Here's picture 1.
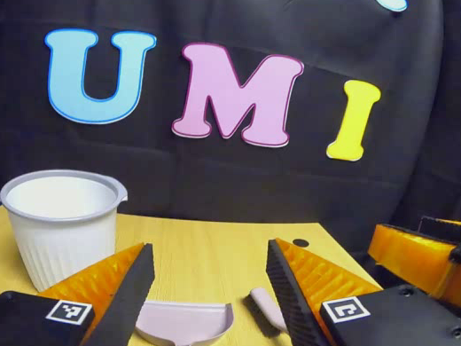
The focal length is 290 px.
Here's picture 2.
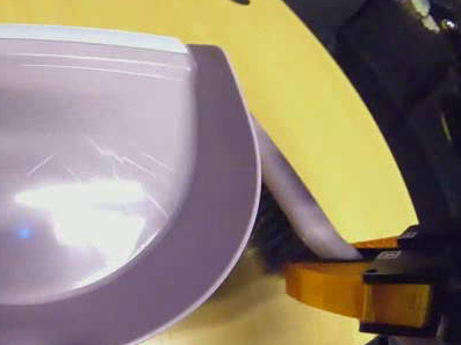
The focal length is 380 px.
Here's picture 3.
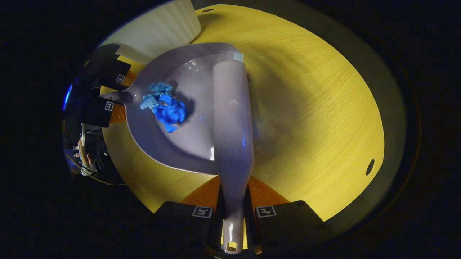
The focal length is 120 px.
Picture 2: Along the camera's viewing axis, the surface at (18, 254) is 125 millimeters out.
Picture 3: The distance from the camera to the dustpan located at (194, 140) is 154 millimeters.
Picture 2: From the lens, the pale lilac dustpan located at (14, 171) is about 132 millimeters away.
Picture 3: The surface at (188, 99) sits 149 millimeters from the camera.
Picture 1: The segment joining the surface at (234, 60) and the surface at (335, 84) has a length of 264 millimeters.
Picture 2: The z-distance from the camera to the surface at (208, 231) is 155 millimeters.
